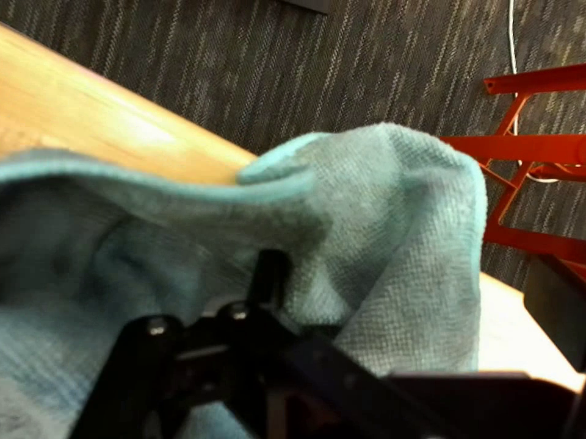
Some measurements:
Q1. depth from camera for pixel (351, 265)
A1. 0.156 m.

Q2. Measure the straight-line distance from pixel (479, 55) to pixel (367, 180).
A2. 1.111 m.

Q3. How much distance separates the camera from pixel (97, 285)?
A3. 0.166 m.

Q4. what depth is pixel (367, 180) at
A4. 0.156 m.

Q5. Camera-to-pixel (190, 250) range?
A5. 0.161 m.

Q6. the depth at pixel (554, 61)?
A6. 1.117 m.

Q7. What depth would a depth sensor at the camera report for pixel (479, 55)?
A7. 1.095 m.

